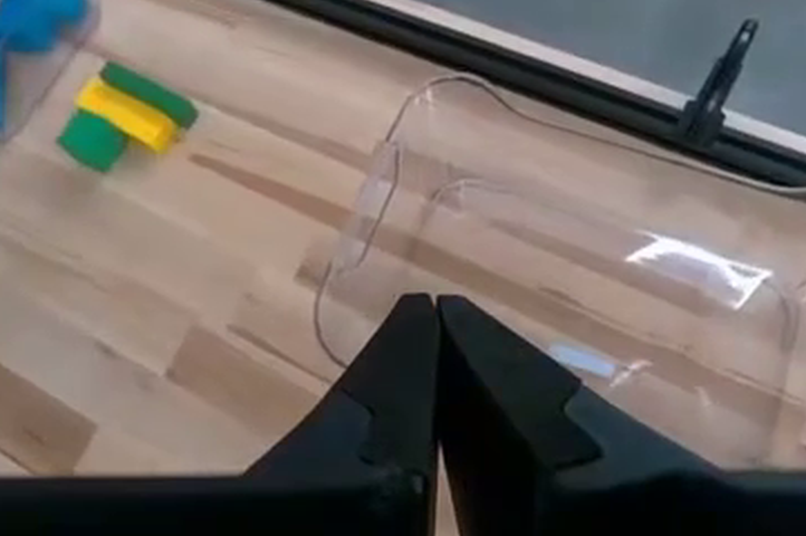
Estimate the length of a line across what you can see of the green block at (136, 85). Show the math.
True size ≈ 8.1 cm
Endpoints: (103, 66), (196, 120)
Size in pixels = sqrt((196 - 103)^2 + (120 - 66)^2) = 108 px
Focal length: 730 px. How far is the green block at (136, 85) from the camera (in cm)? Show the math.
Depth = focal length * true size / size in pixels = 730 * 8.1 / 108 = 54.8 cm
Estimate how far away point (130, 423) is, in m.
0.448
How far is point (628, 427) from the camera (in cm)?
6.7
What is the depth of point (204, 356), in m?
0.459
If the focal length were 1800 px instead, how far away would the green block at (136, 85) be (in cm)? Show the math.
Depth = focal length * true size / size in pixels = 1800 * 8.1 / 108 = 135.0 cm
